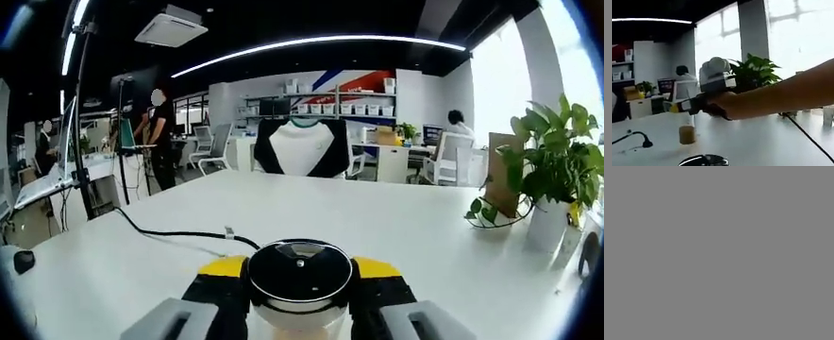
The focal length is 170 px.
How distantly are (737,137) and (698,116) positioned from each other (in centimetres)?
45.1

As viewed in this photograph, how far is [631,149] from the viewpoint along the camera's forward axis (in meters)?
0.460

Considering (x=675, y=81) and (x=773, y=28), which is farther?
(x=773, y=28)

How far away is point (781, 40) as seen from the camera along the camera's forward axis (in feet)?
8.414

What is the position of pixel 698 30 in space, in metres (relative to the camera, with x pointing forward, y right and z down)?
(4.333, -0.655, -1.472)

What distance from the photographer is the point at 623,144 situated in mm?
497

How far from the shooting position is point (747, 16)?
2.955 metres

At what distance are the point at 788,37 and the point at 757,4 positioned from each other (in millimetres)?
872

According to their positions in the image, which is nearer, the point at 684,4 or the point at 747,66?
the point at 747,66

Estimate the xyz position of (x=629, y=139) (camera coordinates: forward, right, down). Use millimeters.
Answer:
(564, -385, 210)

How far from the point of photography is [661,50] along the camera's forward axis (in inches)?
205.17

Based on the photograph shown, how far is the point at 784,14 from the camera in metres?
2.473

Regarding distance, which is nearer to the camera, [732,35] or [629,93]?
[629,93]

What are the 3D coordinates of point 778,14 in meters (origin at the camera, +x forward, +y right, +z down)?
(2.548, 0.932, -1.214)

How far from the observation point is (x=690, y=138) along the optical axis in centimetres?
43.7

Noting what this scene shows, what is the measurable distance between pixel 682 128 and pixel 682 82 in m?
2.043

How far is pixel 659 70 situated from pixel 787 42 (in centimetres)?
399.4

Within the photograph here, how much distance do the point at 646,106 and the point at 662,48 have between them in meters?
3.175

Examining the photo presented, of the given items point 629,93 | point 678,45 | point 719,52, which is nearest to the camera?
point 629,93

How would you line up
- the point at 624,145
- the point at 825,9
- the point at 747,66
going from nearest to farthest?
the point at 624,145 < the point at 747,66 < the point at 825,9

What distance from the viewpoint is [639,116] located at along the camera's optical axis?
2.497 metres

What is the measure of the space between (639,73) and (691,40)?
1850 mm

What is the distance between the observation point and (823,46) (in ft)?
6.665
